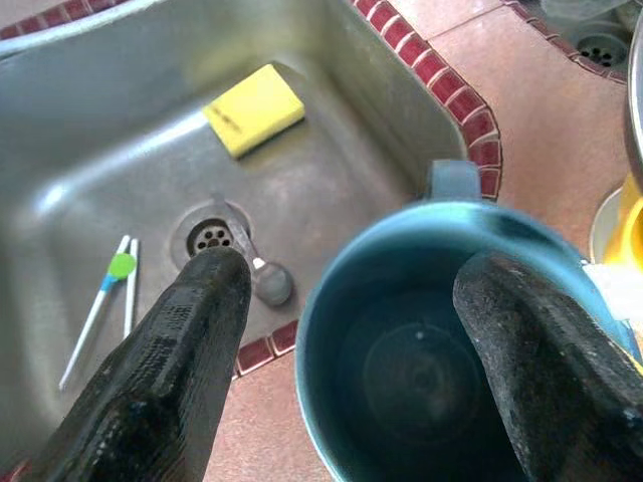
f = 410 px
Question: What's the depth to the spoon at 266,280? (in cm) Spell it out.
Answer: Thirty-eight centimetres

Question: Tell me whether the toothbrush at 99,301 is closer to the camera than the surface at 203,418. Return a boolean.
Answer: False

Question: Judge whether the surface at 154,221 lies more than 30 centimetres away from the camera. Return a boolean.
Answer: True

Question: camera to the surface at 262,156 distance pls
(in cm) Spell it out.
Answer: Forty-four centimetres

